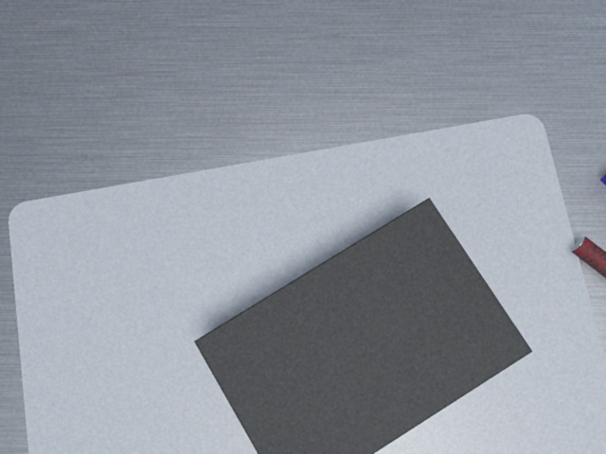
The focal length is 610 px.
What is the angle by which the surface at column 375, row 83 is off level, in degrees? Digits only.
0

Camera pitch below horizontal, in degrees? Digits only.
80

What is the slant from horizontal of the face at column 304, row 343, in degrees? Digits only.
0

